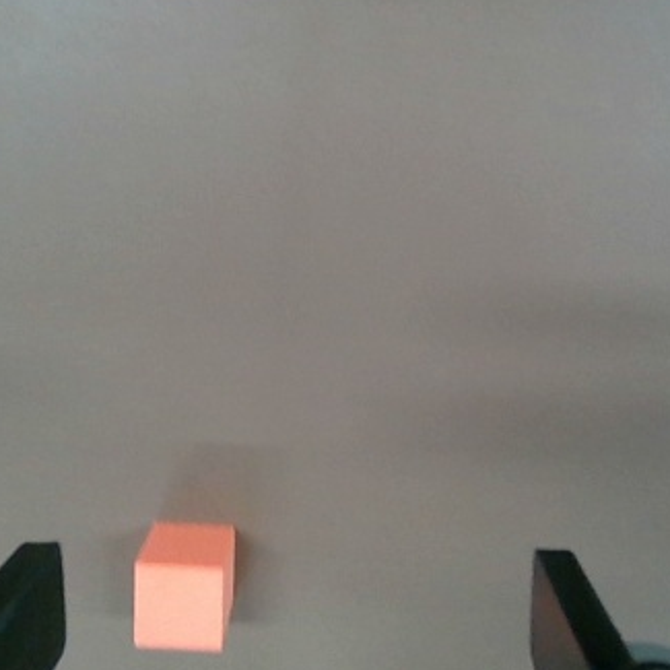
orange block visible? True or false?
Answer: True
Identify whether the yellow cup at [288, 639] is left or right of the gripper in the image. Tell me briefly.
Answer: I can't tell, because I don't see any yellow cup.
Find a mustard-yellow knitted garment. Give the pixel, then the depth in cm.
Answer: I can't tell, because I don't see any mustard-yellow knitted garment.
